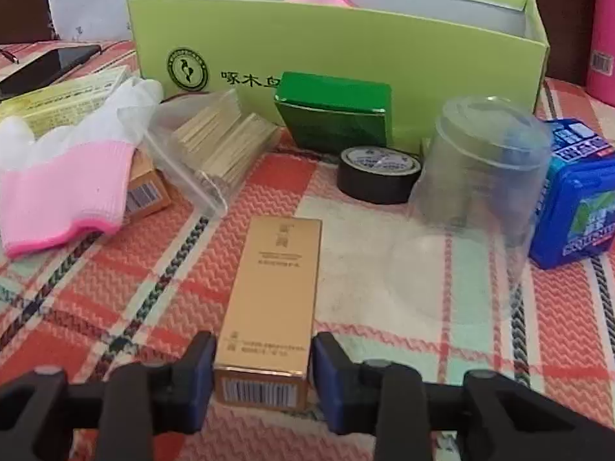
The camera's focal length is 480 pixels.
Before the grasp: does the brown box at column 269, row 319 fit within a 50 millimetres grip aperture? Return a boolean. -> true
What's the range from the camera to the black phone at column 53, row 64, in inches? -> Estimated at 17.7 inches.
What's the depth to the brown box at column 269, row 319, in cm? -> That's 13.8 centimetres.
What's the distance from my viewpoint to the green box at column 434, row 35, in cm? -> Close to 23.3 centimetres.
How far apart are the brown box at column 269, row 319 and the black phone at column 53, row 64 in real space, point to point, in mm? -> 428 millimetres
